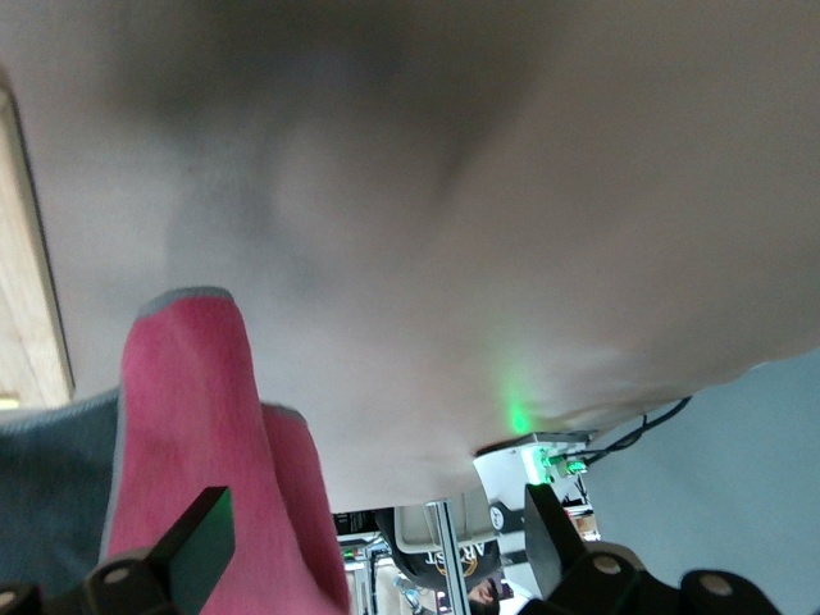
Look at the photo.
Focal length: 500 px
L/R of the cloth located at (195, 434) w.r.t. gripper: Left
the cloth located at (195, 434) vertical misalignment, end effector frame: 7 mm up
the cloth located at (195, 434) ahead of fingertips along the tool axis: 33 mm
